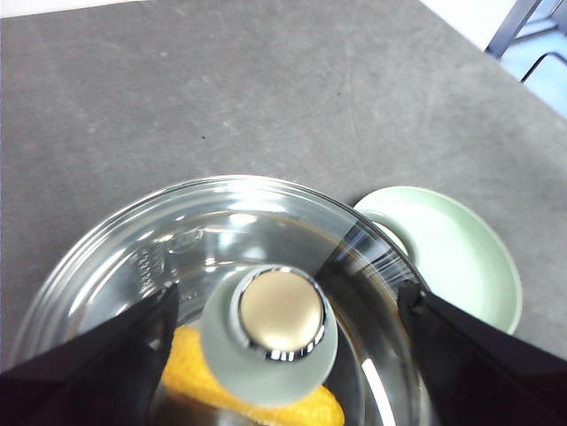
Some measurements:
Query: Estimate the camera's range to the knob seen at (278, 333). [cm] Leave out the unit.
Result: 17.7
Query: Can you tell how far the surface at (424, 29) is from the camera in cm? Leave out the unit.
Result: 78.4
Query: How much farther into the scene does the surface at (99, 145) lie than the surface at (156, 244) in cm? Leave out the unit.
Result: 18.6
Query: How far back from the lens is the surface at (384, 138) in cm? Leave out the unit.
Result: 57.3
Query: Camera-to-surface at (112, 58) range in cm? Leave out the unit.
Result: 54.0
